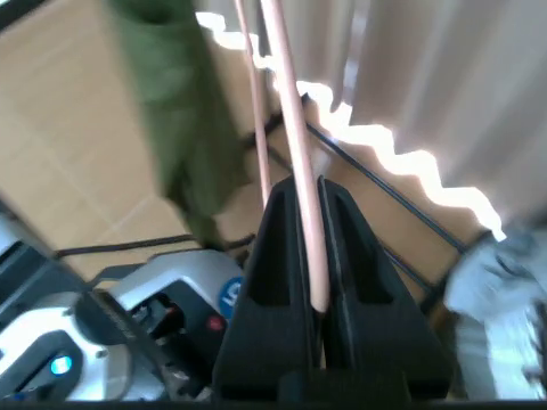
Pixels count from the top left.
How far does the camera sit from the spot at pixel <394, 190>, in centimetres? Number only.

106.9

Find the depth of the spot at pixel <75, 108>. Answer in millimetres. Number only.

1291

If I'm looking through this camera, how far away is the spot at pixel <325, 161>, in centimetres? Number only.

112.5

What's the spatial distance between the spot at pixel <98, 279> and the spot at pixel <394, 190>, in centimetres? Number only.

81.2

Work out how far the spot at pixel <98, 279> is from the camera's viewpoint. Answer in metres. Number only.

0.857

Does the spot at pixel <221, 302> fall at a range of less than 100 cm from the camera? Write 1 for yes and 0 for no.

1

